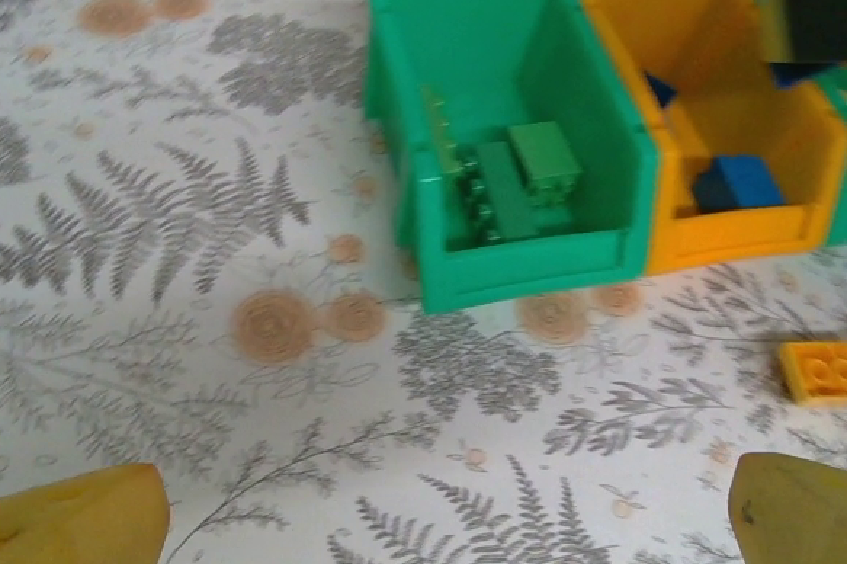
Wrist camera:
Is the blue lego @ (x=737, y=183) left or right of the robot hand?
right
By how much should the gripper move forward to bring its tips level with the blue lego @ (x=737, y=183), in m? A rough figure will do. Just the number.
0.25
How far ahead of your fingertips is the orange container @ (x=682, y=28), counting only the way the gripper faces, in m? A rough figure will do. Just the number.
0.35
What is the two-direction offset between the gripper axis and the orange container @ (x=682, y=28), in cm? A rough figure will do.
right: 16, up: 6
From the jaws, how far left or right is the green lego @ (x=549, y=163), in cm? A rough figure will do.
right: 6
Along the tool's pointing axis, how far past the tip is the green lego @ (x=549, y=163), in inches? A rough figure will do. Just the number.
10
